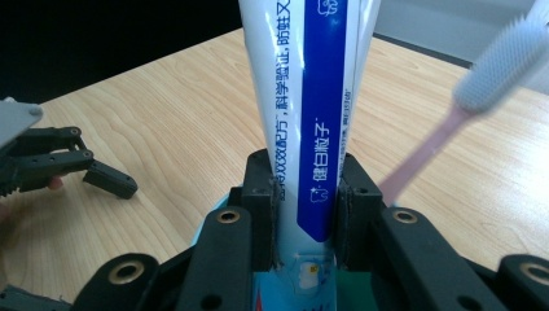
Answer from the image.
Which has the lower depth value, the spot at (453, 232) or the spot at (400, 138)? The spot at (453, 232).
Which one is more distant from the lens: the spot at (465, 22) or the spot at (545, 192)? The spot at (465, 22).
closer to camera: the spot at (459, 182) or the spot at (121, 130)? The spot at (459, 182).
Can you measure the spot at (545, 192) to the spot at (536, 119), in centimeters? 10.2 cm.
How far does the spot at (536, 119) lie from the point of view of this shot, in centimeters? 28.5 cm.
